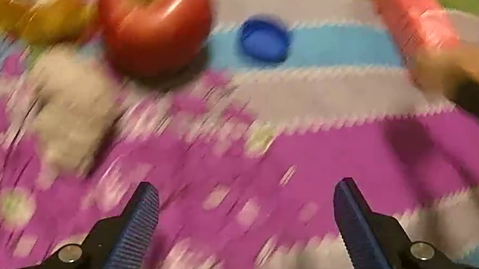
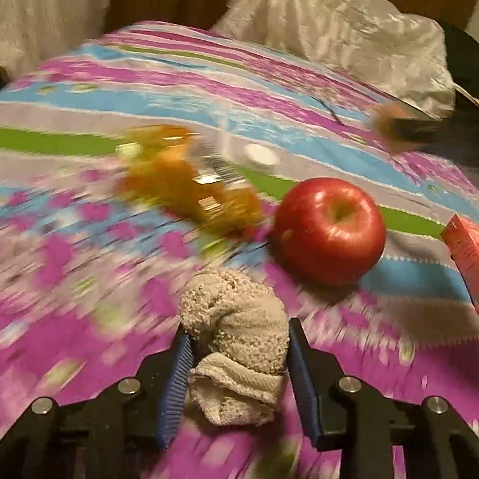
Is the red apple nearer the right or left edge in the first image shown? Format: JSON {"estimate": "left"}
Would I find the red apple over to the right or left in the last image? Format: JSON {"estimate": "right"}
